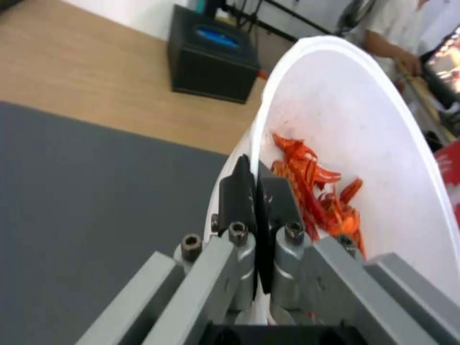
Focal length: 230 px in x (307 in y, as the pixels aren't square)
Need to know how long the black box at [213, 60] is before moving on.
From one end to the other, the black box at [213, 60] is roughly 21.4cm.
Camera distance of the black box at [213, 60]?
Along the camera's viewing axis, the black box at [213, 60] is 50.7cm out.
